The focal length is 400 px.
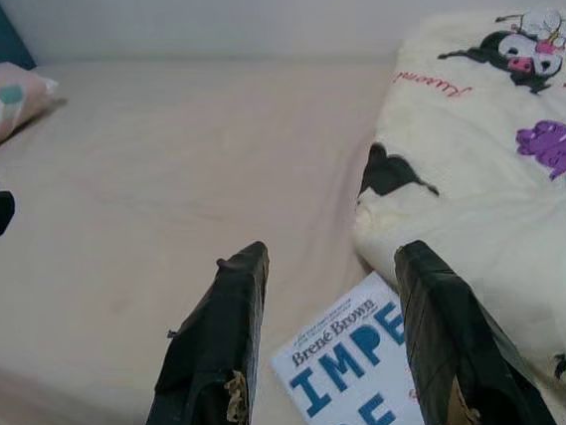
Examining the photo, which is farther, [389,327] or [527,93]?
[527,93]

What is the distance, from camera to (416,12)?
857 millimetres

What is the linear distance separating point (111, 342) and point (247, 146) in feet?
1.352

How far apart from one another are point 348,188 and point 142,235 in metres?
0.316

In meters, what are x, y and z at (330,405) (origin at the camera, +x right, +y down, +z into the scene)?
(0.044, 0.177, 0.370)

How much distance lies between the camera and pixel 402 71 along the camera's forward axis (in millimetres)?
759

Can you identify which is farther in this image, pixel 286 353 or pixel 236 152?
pixel 236 152

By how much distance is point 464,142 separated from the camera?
1.813 ft

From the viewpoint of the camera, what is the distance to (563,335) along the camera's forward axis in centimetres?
30.3

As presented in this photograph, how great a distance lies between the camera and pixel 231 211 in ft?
2.028

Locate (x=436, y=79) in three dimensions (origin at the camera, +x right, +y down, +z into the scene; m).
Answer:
(0.270, -0.235, 0.706)

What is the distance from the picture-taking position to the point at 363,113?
0.759m

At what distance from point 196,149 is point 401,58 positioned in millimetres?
451

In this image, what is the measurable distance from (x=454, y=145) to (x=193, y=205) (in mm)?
397

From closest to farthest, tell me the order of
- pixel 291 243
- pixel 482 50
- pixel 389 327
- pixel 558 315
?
pixel 558 315 < pixel 389 327 < pixel 291 243 < pixel 482 50

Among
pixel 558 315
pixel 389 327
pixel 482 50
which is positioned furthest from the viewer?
pixel 482 50

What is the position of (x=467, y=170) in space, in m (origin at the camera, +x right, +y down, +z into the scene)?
(0.235, -0.053, 0.511)

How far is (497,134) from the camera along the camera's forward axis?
55.8 centimetres

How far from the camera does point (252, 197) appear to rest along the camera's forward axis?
635mm

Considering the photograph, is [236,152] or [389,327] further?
[236,152]

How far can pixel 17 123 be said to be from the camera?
0.946 meters

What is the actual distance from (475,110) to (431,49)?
243 mm

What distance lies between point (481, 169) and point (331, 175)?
0.217 metres
